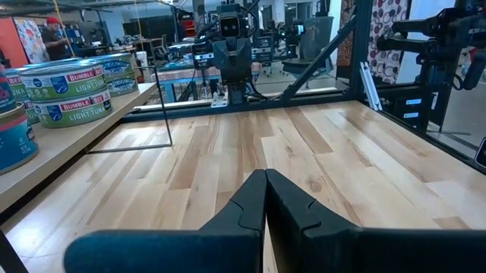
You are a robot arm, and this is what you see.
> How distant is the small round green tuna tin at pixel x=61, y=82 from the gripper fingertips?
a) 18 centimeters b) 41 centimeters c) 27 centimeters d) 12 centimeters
c
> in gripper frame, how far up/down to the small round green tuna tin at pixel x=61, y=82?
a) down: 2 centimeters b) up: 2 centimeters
b
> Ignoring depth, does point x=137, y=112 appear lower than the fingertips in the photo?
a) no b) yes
a
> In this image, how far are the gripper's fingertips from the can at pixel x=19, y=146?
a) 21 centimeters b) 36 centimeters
a
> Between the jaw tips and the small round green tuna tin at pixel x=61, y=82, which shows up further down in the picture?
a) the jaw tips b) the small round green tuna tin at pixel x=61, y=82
a
